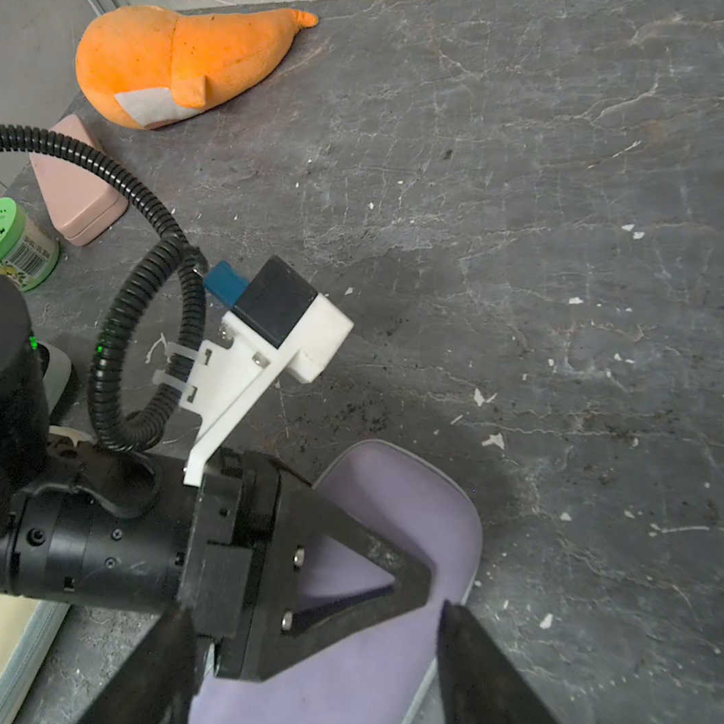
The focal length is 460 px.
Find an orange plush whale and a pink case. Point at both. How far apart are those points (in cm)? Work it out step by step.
Orange plush whale: pixel (165, 65), depth ≈ 40.5 cm
Pink case: pixel (84, 203), depth ≈ 42.0 cm
Gap in the image plane ≈ 13.6 cm
Depth gap = 42.0 - 40.5 = 1.5 cm
Straight-line distance = √(gap in the image plane² + depth gap²) = √(13.6² + 1.5²) = 13.7 cm
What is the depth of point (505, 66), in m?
0.35
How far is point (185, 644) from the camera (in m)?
0.09
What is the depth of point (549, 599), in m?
0.21
